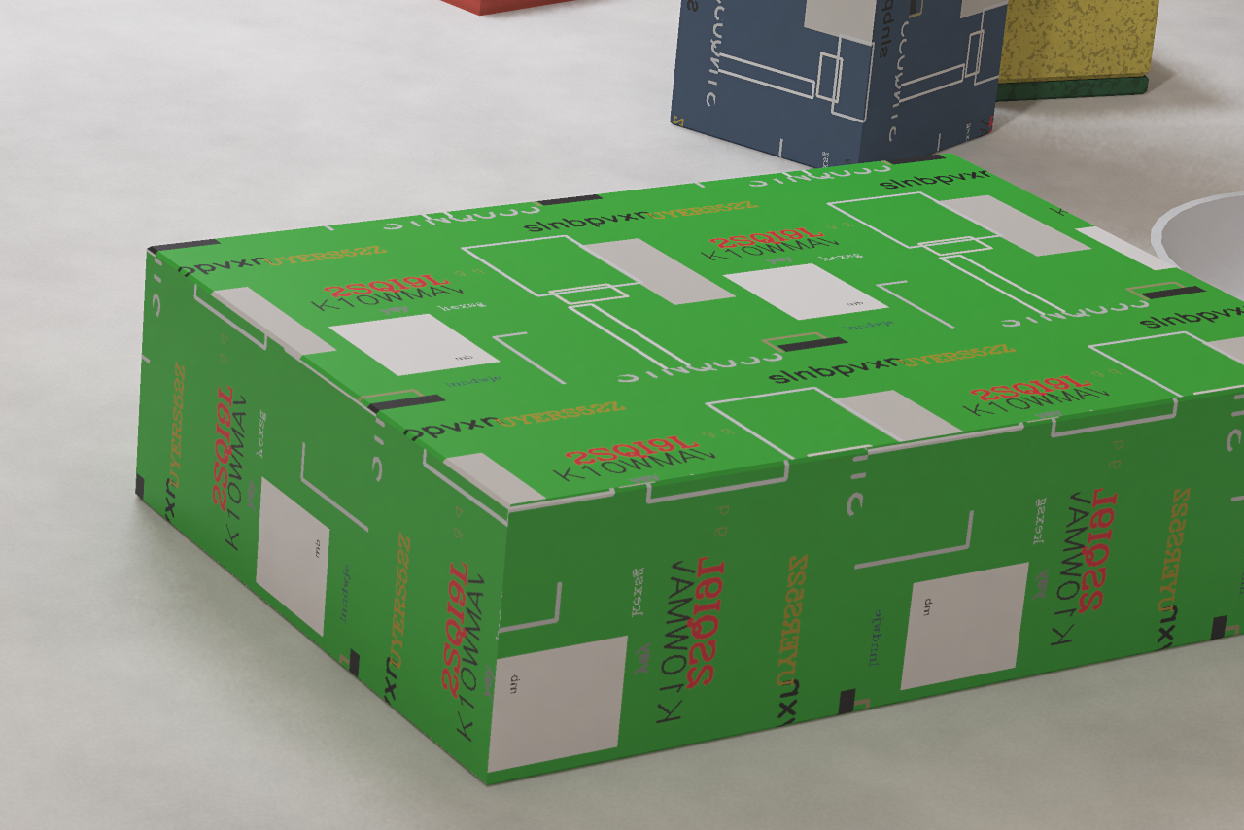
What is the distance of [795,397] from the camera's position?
35.61 inches

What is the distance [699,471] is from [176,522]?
16.1 centimetres

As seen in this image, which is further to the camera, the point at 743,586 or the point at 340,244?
the point at 340,244

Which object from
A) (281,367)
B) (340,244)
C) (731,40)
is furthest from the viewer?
(731,40)

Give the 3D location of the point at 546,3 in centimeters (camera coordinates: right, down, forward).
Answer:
(-2.6, -14.0, 141.1)

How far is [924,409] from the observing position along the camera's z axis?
905 mm

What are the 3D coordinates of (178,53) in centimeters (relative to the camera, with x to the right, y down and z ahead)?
(-14.1, -11.5, 132.1)

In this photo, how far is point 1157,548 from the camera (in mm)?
938

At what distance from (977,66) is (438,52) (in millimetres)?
178

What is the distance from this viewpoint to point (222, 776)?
33.52 inches

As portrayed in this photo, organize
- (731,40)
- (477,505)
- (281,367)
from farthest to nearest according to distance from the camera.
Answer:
1. (731,40)
2. (281,367)
3. (477,505)

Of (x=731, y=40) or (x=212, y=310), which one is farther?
(x=731, y=40)

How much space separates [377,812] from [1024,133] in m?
0.537

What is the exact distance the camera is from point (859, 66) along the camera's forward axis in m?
1.246

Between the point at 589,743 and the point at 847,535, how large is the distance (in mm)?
72

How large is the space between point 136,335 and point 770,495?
0.879 ft

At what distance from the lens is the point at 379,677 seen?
0.890 meters

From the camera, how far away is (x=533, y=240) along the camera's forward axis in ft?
3.239

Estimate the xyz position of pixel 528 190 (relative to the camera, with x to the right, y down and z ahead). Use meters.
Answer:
(-0.028, -0.066, 1.223)

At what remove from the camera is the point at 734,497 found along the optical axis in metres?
0.865

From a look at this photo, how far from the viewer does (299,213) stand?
1186 mm

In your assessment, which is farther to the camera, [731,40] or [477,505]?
[731,40]

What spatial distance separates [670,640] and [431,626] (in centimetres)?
5.0
